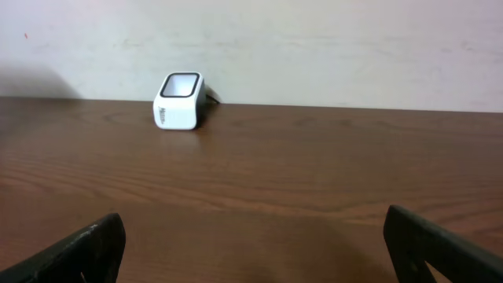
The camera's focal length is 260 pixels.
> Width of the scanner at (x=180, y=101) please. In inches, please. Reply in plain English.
The estimated width of the scanner at (x=180, y=101) is 4 inches.
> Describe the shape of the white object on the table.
It is a boxy block with rounded corners.
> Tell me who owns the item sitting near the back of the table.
I can't tell who owns it from this photo.
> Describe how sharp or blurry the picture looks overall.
Slightly soft and a bit grainy.
